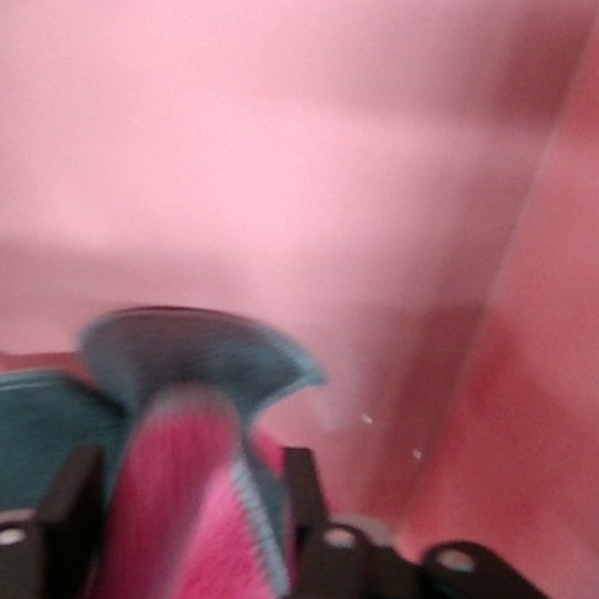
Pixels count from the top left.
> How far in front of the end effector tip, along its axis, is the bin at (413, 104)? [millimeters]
around 35 millimetres
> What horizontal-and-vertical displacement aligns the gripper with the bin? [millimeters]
right by 61 millimetres, up by 97 millimetres
